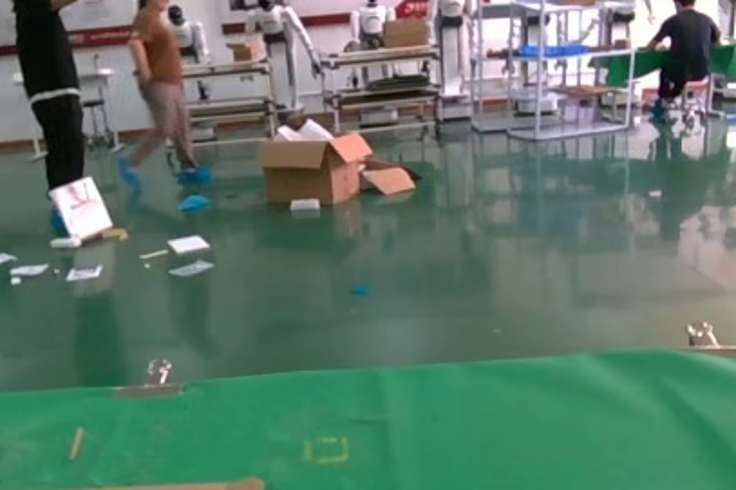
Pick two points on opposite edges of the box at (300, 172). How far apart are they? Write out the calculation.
True span ≈ 58.1 cm
Edge pixels: (265, 175), (357, 168)
Span in the image = √((357 − 265)² + (175 − 168)²) = 92 px
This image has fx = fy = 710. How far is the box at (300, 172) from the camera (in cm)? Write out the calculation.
Distance = focal length × true span ÷ span in the image = 710 × 58.1 ÷ 92 = 448.4 cm
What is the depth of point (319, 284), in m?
3.343
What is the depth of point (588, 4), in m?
6.527
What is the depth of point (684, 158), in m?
5.301
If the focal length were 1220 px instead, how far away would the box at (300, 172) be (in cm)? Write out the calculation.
Distance = focal length × true span ÷ span in the image = 1220 × 58.1 ÷ 92 = 770.5 cm
